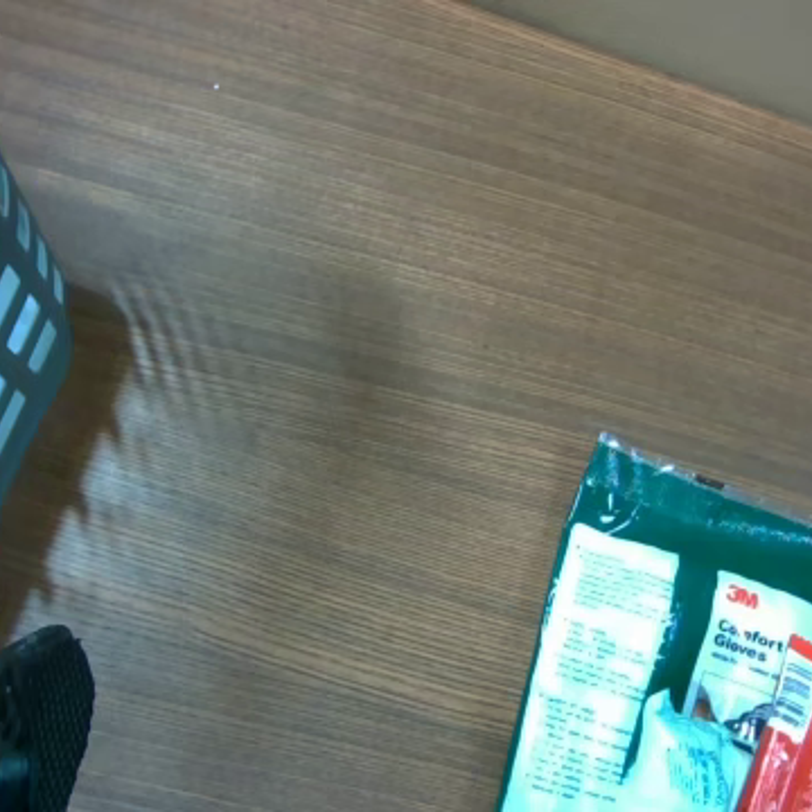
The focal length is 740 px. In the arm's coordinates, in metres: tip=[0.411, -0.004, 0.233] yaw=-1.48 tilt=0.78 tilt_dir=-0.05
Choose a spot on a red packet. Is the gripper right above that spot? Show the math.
Red packet: at (799, 736)
Going straight down, the gripper lands at: (394, 652)
Error right in the picture ≈ 0.181 m
Error up in the picture ≈ -0.035 m
Picture right, in the arm's axes = (cos(yaw), sin(yaw)) = (cos(-1.48), sin(-1.48)) = (0.091, -0.996)
Picture up, in the arm's axes = (-sin(yaw), cos(yaw)) = (0.996, 0.091)
Move = error right × picture right + error up × picture up = 0.181 × (0.091, -0.996) + (-0.035) × (0.996, 0.091) = (-0.018, -0.183) m
Goal = tip + move = (0.411, -0.004) + (-0.018, -0.183) = (0.393, -0.187) m
Distance to move = √((-0.018)² + (-0.183)²) = 0.184 m
Lined up (within 0.02 m)? 0.184 ≥ 0.02, so no
